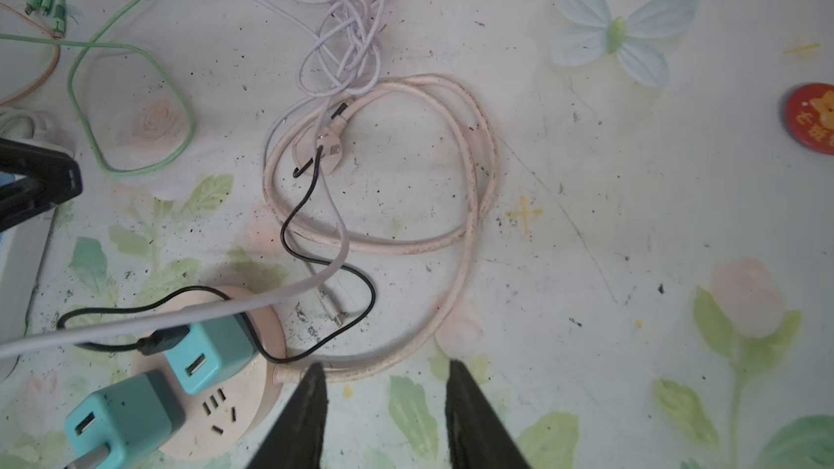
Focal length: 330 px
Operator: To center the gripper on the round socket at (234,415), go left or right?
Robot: left
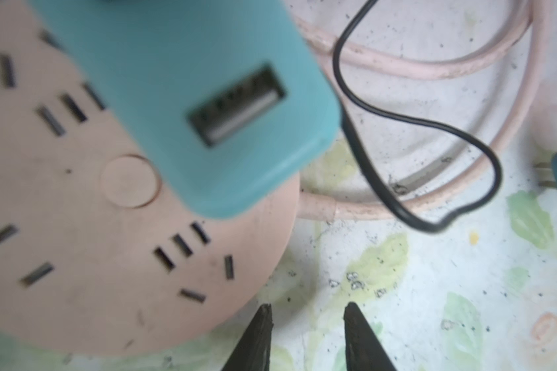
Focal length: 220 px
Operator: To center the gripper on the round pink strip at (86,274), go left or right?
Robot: left
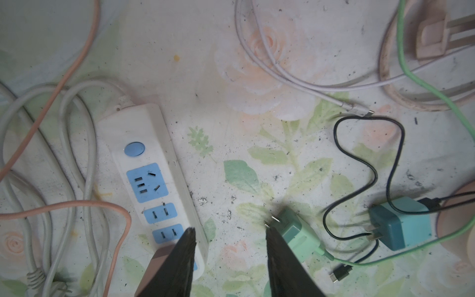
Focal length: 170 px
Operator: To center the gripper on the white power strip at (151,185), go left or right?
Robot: left
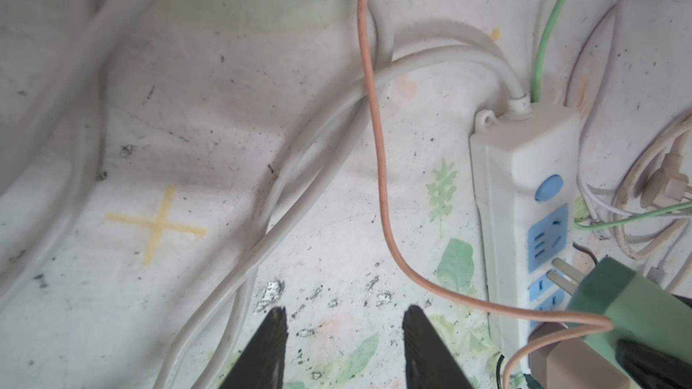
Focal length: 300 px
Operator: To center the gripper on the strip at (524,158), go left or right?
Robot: right
